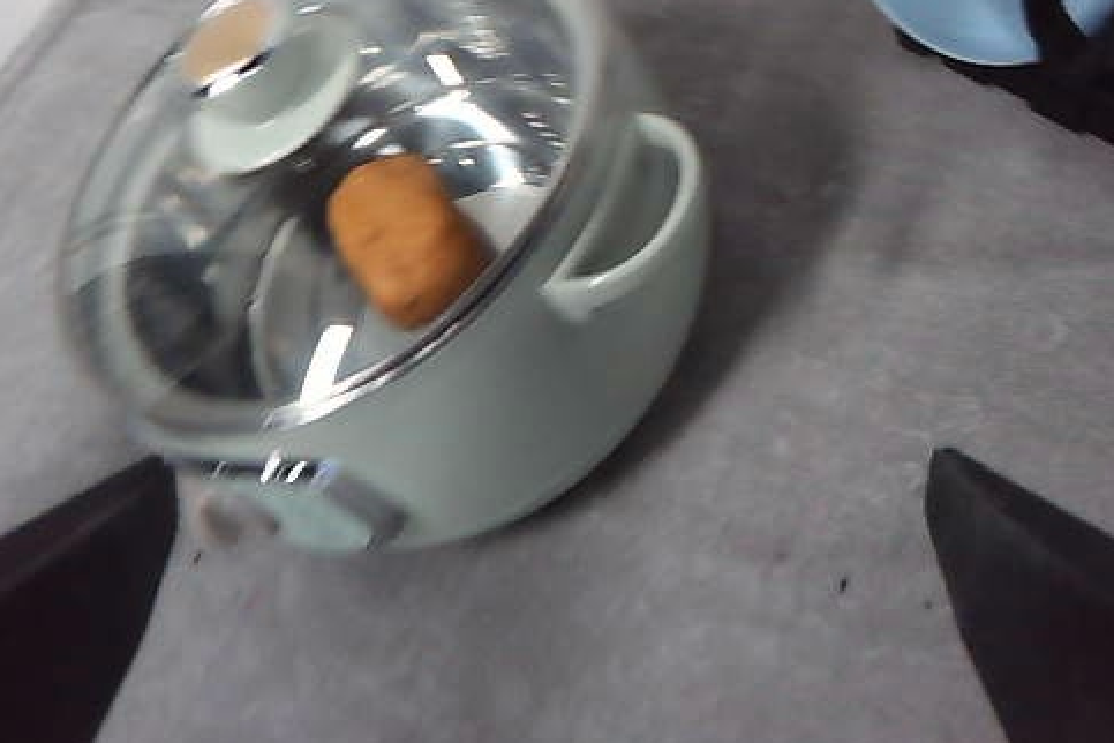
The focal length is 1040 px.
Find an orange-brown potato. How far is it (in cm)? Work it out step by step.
Location: (402, 234)
Opposite edges: (351, 274), (451, 203)
Span in pixels = √((451 - 351)² + (274 - 203)²) = 123 px
Actual span ≈ 4.9 cm
Depth = focal length × actual span / span in pixels = 1040 × 4.9 / 123 = 41.4 cm
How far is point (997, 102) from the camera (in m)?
0.441
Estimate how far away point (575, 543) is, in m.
0.413
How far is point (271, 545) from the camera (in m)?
0.479
